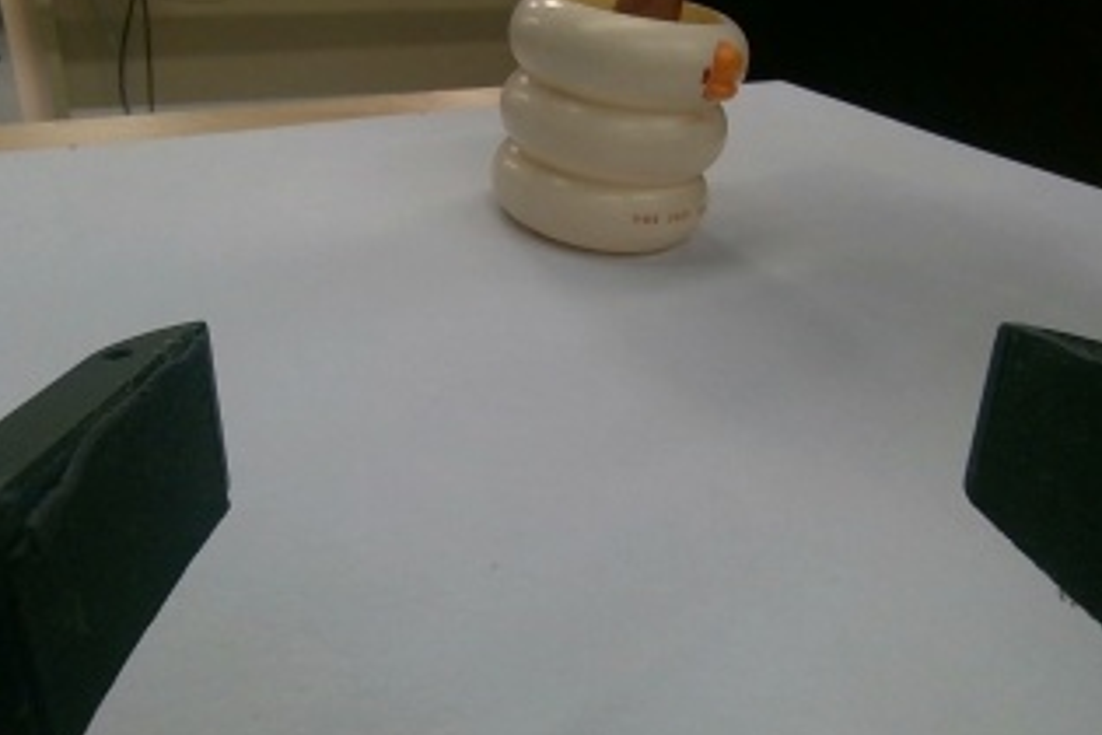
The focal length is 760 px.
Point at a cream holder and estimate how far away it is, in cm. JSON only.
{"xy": [620, 82], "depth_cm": 29.8}
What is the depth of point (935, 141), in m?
0.58
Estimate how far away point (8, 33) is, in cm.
164.1
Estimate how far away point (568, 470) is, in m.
0.22
